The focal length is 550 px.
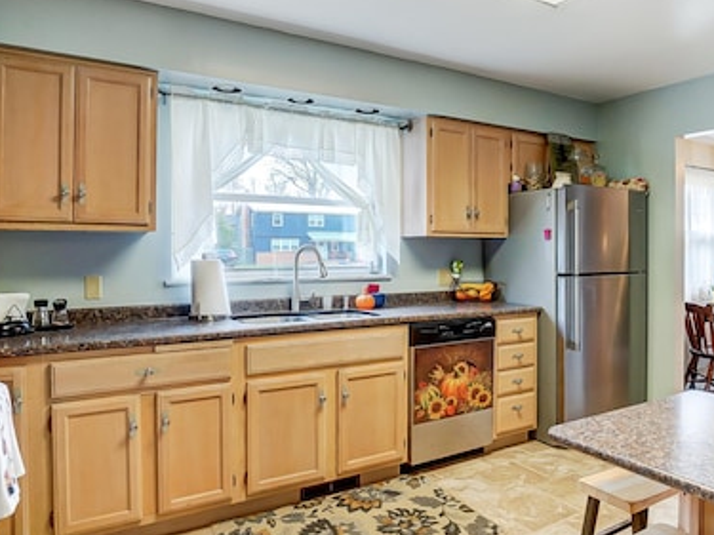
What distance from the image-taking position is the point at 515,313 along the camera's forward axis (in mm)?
3536

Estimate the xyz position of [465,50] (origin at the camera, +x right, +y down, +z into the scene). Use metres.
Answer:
(0.67, -1.31, 3.28)

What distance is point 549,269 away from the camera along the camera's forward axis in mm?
3607

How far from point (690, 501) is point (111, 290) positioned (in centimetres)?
278

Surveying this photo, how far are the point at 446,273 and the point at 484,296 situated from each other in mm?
328

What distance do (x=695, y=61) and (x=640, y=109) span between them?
0.72 m

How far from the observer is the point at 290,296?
3.47 metres

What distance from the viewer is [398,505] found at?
2.82 metres

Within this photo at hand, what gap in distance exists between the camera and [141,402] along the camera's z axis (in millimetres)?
2560

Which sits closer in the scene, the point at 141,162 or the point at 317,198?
the point at 141,162

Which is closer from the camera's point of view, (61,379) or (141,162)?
(61,379)

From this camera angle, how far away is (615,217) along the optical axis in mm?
3643

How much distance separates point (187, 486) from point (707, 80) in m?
3.93

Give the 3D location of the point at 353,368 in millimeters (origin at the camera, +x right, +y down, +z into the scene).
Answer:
(-4, 543, 3008)

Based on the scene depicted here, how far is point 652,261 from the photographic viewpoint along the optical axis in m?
3.83

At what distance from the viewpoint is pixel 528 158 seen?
4085mm

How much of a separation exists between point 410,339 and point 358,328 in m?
0.35

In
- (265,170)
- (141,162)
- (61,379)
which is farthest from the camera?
(265,170)

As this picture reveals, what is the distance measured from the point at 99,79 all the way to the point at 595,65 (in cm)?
283

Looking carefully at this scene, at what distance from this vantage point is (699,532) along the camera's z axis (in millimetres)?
1528

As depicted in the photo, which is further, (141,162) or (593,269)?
(593,269)

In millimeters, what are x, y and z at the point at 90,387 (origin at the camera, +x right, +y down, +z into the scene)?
(-1081, 497, 2463)

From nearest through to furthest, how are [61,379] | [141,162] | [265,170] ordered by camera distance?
[61,379], [141,162], [265,170]
